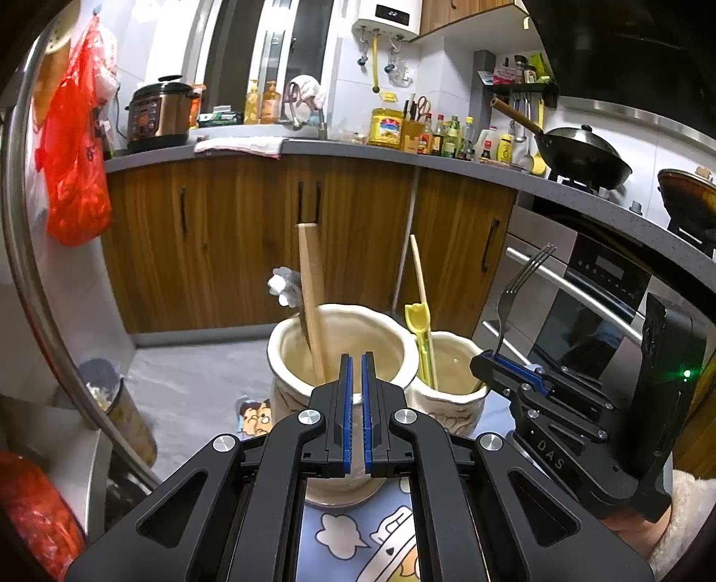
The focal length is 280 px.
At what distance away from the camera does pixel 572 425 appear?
102 mm

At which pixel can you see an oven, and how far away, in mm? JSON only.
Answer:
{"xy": [581, 291], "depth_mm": 404}

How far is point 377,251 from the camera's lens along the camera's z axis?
109.3 cm

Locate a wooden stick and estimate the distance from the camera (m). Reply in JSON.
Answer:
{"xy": [310, 305], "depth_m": 0.153}

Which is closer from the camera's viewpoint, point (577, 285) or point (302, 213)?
point (577, 285)

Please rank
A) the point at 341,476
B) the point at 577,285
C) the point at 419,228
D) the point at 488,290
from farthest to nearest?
the point at 419,228, the point at 488,290, the point at 577,285, the point at 341,476

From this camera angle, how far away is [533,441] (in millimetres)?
102

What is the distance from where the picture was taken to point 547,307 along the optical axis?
53.0 cm

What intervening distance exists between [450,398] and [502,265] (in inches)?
23.55

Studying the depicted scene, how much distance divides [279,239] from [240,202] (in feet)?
0.639

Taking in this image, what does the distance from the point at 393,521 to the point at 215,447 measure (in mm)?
204

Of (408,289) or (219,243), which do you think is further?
(408,289)

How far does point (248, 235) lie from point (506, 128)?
1.312 metres

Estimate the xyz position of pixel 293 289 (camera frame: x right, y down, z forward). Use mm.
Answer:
(-40, -4, 167)

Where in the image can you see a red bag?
(75, 179)

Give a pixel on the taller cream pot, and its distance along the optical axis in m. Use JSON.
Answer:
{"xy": [279, 344], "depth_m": 0.148}

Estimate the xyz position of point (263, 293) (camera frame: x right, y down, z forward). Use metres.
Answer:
(-0.366, -0.010, 1.014)

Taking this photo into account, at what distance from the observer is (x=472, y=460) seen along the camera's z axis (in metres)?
0.066

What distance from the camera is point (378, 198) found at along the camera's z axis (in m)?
0.982

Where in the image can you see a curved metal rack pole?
(26, 268)

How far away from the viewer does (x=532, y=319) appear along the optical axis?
57.3 centimetres

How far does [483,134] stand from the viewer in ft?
3.639
